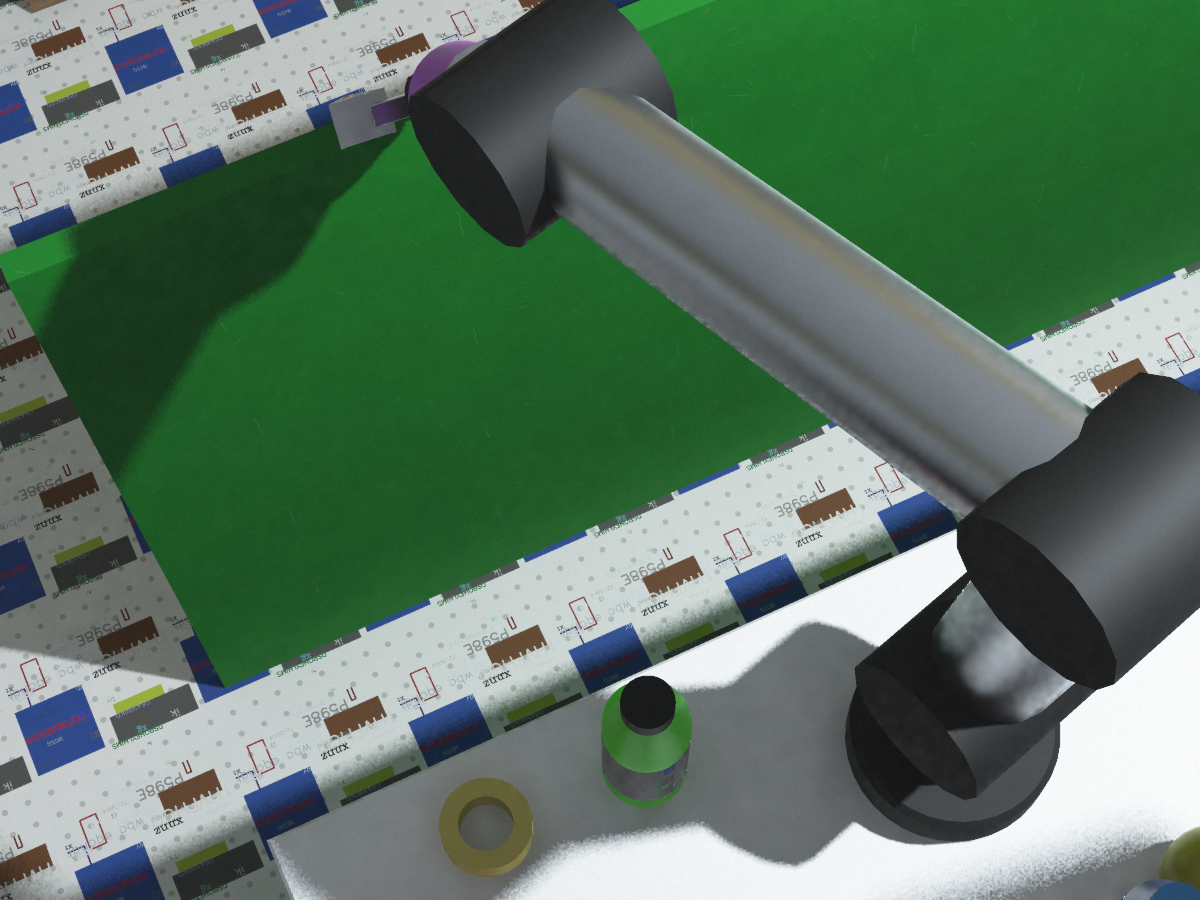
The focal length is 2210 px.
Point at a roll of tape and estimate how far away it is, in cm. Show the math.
Pixel: (473, 799)
Endpoints: (486, 778), (486, 876)
Span in pixels = 876 - 778 = 98 px
Physical span ≈ 5.6 cm
Distance from the camera = focal length · physical span / span in pixels = 2210 · 5.6 / 98 = 126.3 cm
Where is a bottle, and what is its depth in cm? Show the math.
Pixel: (645, 741)
Endpoints: (602, 741), (690, 741)
Span in pixels = 690 - 602 = 88 px
Physical span ≈ 4.8 cm
Distance from the camera = focal length · physical span / span in pixels = 2210 · 4.8 / 88 = 120.5 cm
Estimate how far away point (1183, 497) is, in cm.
90.0
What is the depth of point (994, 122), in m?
1.712
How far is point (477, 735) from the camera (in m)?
2.017
